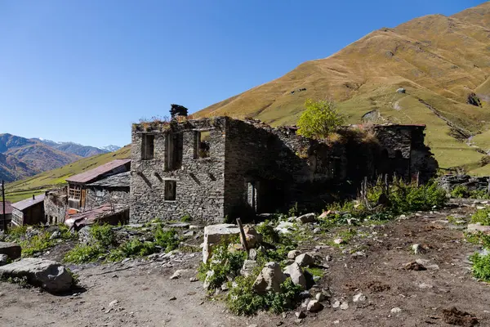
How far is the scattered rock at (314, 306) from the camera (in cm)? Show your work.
Edge pixels: (306, 306), (323, 306)
Real size ≈ 34.5 cm
Size in the image = 323 − 306 = 17 px
Focal length ≈ 310 px
Depth = focal length × real size / size in the image = 310 × 34.5 / 17 = 629.1 cm
